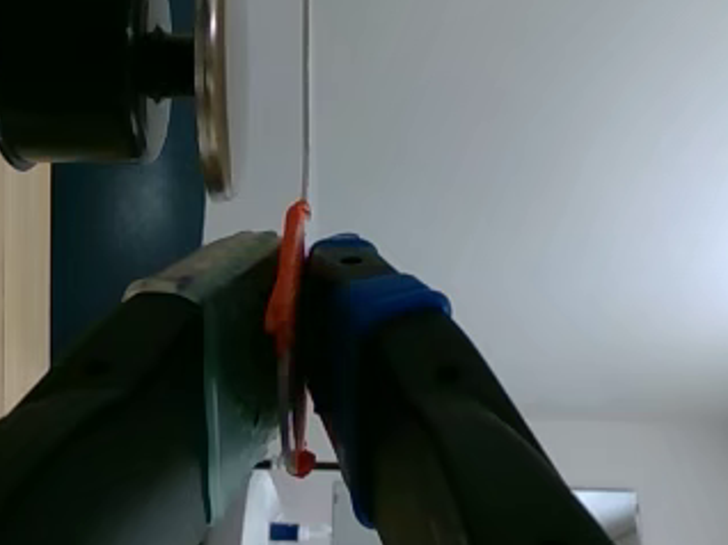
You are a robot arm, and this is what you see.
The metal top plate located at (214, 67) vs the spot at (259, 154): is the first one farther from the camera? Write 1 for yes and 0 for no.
0
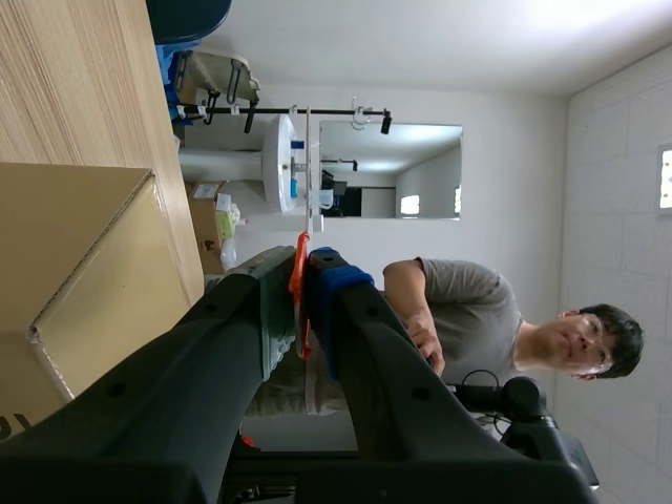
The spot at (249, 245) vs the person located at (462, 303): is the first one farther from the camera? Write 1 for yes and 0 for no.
1
